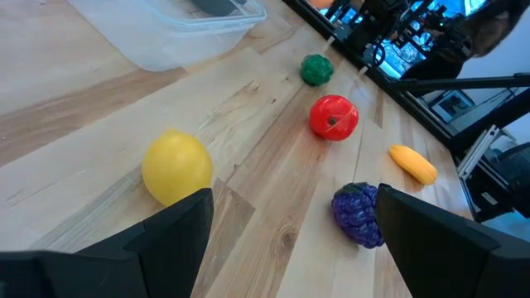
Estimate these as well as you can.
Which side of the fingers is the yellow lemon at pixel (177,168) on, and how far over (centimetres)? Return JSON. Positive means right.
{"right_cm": -6.3}

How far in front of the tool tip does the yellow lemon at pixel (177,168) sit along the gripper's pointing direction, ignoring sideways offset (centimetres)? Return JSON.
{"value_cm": 4.8}

